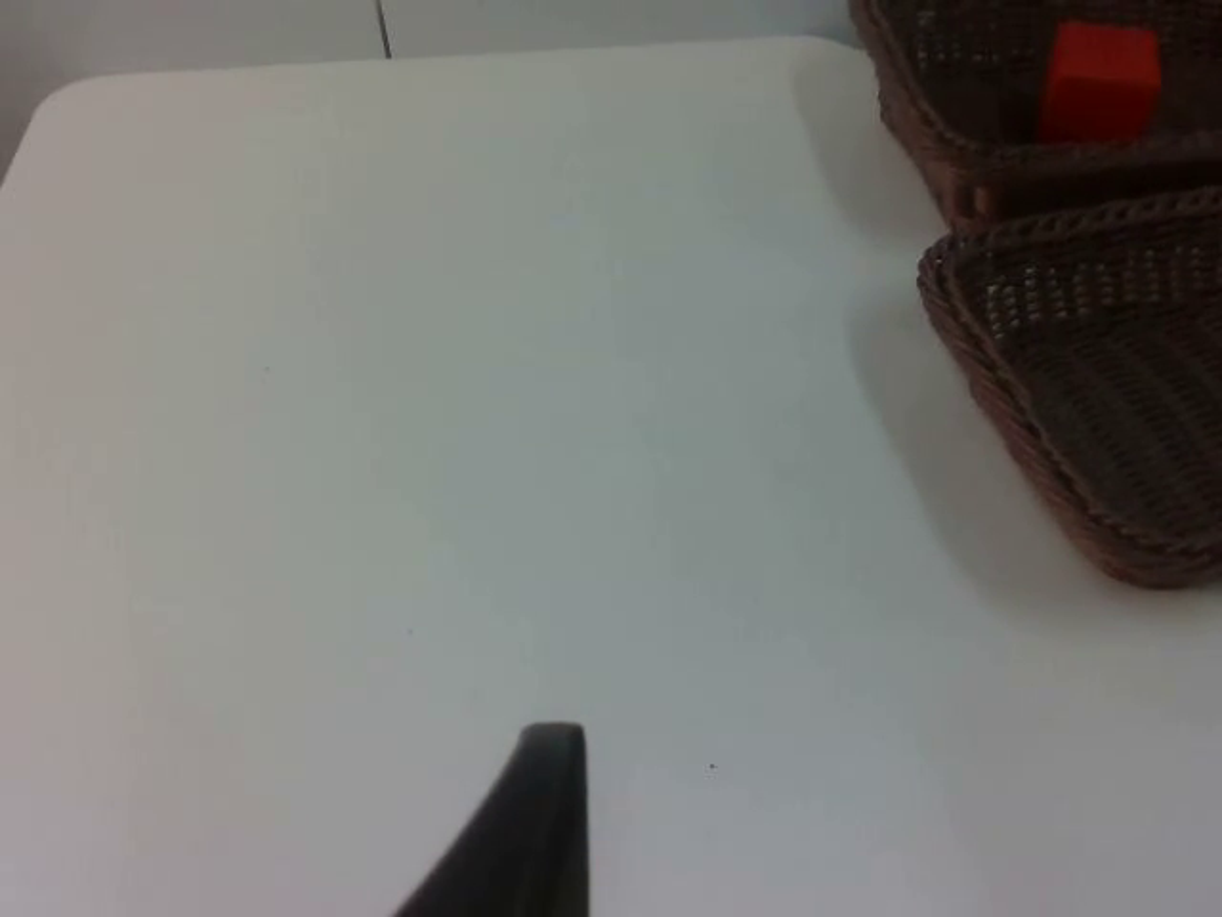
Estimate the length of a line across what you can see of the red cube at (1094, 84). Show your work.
True size ≈ 5.4 cm
Edge pixels: (1045, 80), (1157, 91)
Size in pixels = √((1157 − 1045)² + (91 − 80)²) = 113 px
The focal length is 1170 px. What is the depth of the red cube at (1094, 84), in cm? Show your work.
Depth = focal length × true size ÷ size in pixels = 1170 × 5.4 ÷ 113 = 55.9 cm
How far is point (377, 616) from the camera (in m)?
0.474
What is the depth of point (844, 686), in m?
0.448
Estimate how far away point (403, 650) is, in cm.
46.3
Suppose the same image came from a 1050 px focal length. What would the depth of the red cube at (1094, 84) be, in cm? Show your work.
Depth = focal length × true size ÷ size in pixels = 1050 × 5.4 ÷ 113 = 50.2 cm
